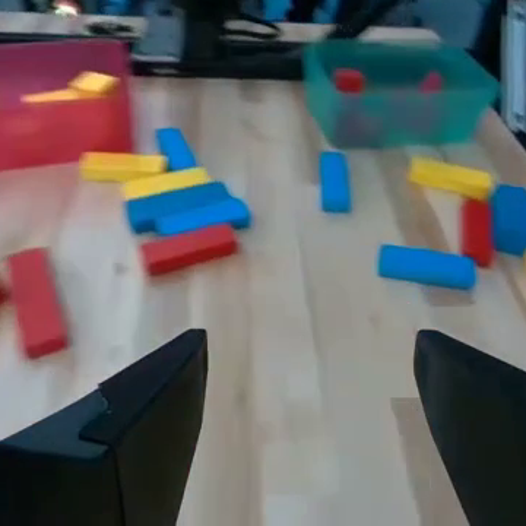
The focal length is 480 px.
Suppose a bug flipped the camera feed horizontally. Would the red block at column 202, row 246 then show up to the left or right of the blue block at column 430, row 268?
Answer:
right
Drawing a vertical divider line midway between the red block at column 202, row 246 and the blue block at column 430, row 268, which side of it is the blue block at column 430, row 268 on, right or left?
Answer:
right
